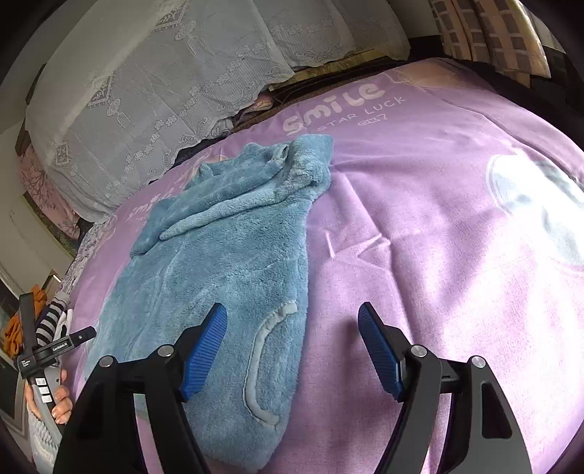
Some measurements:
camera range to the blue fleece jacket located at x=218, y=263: 201 mm
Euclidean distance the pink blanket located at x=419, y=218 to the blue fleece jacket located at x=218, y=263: 175 mm
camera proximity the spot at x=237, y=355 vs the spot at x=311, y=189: the spot at x=237, y=355
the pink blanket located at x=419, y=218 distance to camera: 153 mm
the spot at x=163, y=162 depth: 808 mm
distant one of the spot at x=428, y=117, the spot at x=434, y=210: the spot at x=428, y=117
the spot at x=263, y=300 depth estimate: 153 mm
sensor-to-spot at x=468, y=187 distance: 149 mm
